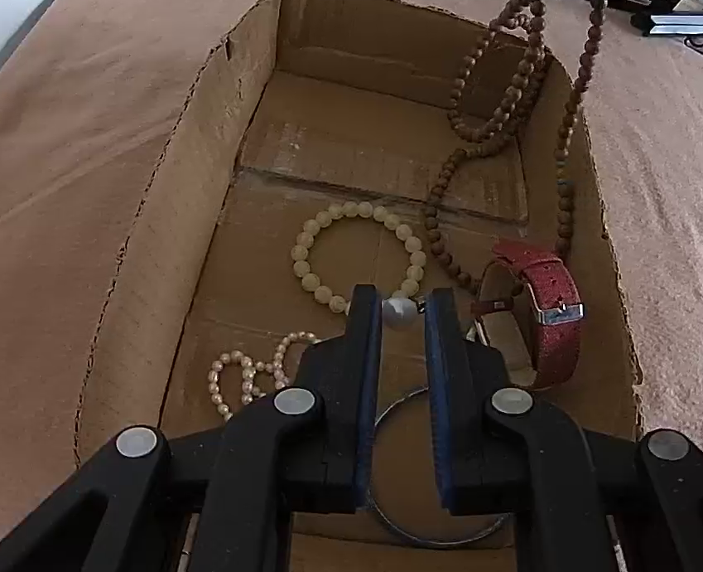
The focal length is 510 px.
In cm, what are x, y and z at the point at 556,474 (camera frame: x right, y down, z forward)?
(2.9, 2.9, 6.8)

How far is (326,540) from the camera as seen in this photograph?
0.180 m

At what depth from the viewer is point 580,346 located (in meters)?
0.181

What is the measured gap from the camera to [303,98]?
0.908 feet

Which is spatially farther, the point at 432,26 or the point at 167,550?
the point at 432,26

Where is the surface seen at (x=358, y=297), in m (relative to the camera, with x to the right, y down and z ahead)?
(0.002, 0.003, 0.120)

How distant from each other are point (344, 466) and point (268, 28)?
0.240 meters

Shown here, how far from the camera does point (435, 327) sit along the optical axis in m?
0.108

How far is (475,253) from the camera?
24.8cm

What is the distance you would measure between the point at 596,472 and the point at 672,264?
0.254m

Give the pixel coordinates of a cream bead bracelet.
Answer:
(358,255)

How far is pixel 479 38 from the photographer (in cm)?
24.9

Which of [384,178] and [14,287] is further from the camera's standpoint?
[384,178]

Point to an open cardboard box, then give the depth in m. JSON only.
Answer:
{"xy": [199, 180], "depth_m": 0.210}

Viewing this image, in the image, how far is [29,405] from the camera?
7.25 inches

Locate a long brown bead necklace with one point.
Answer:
(513, 113)

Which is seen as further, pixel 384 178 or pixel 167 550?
pixel 384 178

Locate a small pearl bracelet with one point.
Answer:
(249, 371)

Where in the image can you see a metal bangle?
(442, 545)

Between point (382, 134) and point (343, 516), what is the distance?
0.197 metres

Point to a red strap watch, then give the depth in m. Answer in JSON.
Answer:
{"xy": [539, 322], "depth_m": 0.176}

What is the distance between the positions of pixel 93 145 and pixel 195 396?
148mm

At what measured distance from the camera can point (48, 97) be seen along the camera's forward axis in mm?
255
